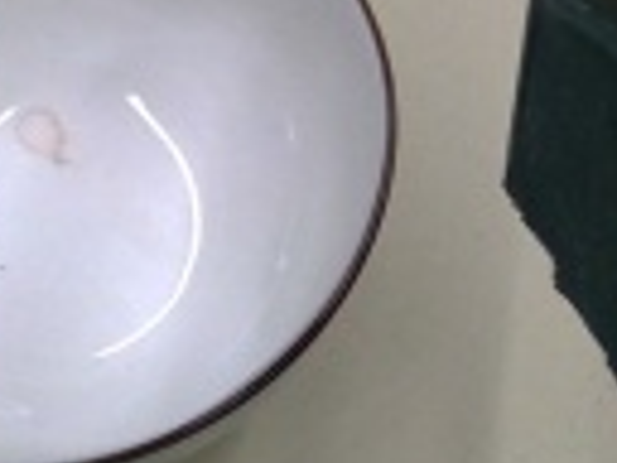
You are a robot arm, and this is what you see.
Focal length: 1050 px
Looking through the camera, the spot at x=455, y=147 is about 24cm away.
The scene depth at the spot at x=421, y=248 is 23cm.
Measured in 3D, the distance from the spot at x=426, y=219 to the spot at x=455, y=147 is 2cm.
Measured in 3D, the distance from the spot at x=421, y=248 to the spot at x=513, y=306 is 2cm.
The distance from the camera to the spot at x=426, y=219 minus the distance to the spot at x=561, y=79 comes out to 12cm.
